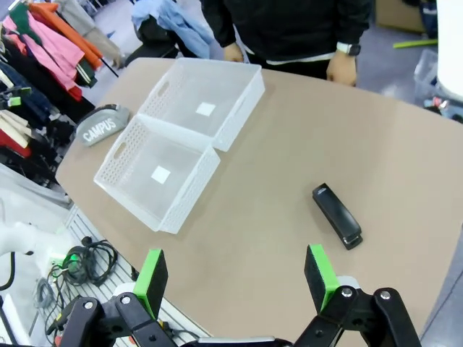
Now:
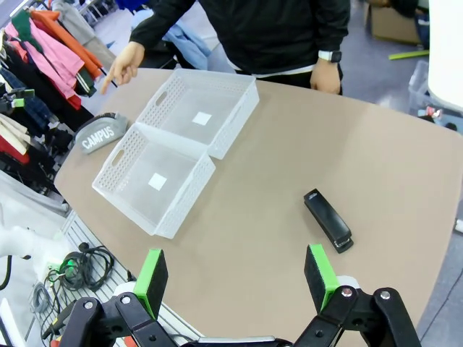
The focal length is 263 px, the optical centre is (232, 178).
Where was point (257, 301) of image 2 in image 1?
[264, 298]
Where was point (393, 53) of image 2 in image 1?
[398, 42]
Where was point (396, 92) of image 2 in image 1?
[401, 81]
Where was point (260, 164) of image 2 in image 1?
[267, 157]
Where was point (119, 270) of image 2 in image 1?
[123, 265]
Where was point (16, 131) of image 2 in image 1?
[17, 124]
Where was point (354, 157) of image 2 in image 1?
[363, 150]
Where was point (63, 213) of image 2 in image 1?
[66, 205]
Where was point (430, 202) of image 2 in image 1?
[440, 198]
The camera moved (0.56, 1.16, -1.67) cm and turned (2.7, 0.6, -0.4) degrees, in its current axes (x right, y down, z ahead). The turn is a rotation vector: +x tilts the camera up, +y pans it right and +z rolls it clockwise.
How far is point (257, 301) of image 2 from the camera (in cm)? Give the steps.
Same point in image 1: (264, 298)
Lens distortion: too large to triangulate
Depth by eye ≈ 43.5 cm
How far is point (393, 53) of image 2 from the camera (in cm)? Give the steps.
Same point in image 1: (398, 42)
Lens distortion: too large to triangulate
Depth by eye ≈ 164.8 cm
